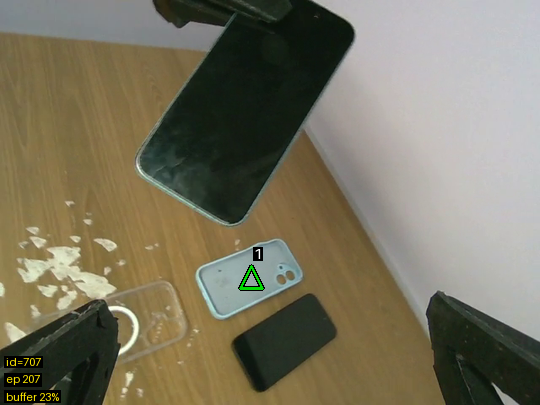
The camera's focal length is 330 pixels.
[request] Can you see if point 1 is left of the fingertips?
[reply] yes
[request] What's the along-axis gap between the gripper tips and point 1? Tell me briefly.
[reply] Still 30.4 cm.
